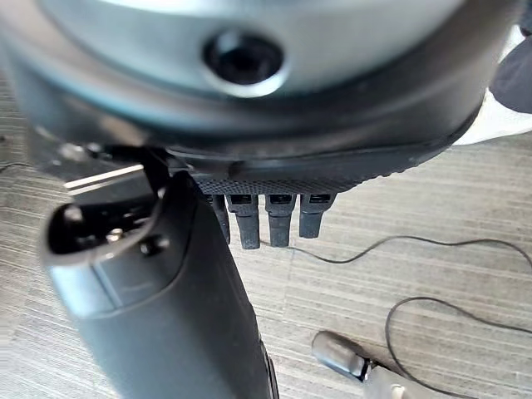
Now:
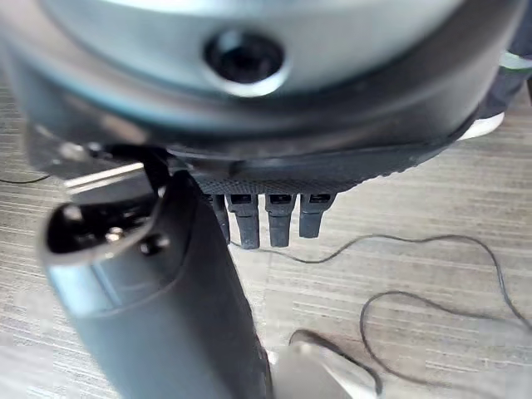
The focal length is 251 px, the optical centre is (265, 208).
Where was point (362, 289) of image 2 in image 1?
[388, 292]
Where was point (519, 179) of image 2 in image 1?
out of view
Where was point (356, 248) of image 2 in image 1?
[383, 248]
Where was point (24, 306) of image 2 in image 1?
[45, 292]
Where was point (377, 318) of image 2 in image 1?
[404, 324]
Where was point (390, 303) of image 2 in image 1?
[418, 309]
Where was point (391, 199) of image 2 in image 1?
[424, 199]
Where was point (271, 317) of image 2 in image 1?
[292, 316]
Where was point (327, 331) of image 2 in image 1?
[351, 333]
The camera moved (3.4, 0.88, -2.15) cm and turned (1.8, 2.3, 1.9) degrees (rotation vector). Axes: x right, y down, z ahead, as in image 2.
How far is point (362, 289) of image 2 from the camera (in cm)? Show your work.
Same point in image 1: (388, 292)
Lens distortion: small
With the camera's turn undone = (388, 292) rotated by (-1.8, -2.3, -1.9) degrees = (380, 295)
Parallax in x = 380 - 362 = 18 px
Pixels from centre = 380 - 265 = 115 px
Depth = (focal length × move right - pixels from centre × move ahead) / parallax = (251 × 3.4 - 115 × (-2.15)) / 18 = (853.4 - (-247.25)) / 18 = 1100.65 / 18 = 61.1 cm
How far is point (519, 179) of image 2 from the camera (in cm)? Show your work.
Same point in image 1: out of view, so can't triangulate
Depth ≈ 60.0 cm
